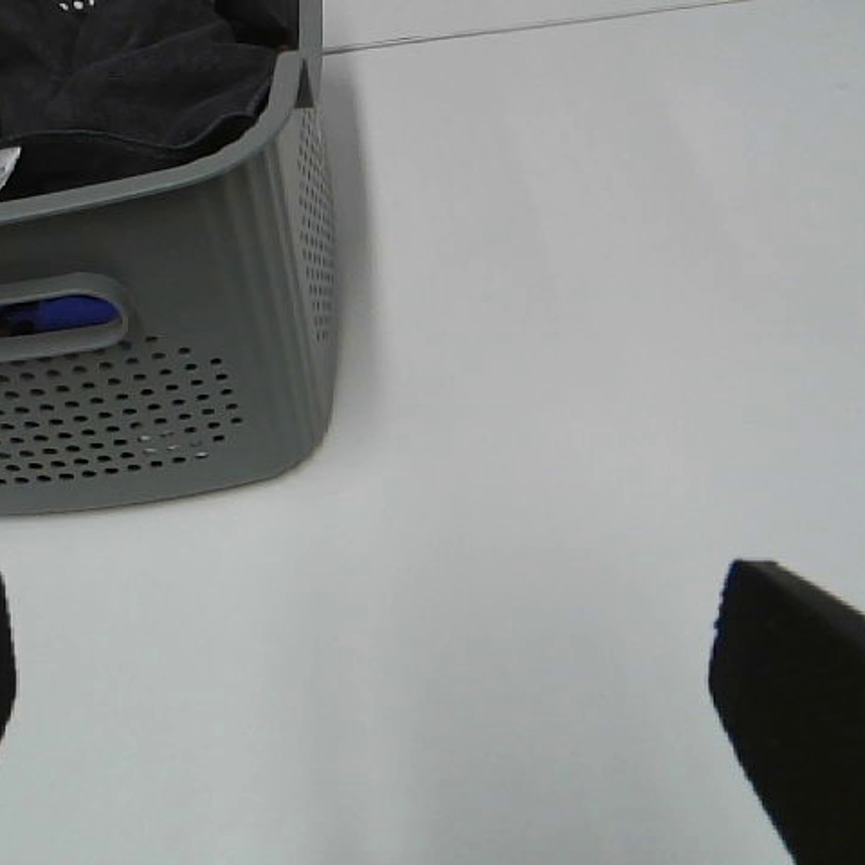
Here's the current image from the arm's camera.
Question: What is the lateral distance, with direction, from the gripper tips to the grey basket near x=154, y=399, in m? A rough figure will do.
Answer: left: 0.08 m

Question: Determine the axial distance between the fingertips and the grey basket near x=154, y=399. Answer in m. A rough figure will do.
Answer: about 0.24 m

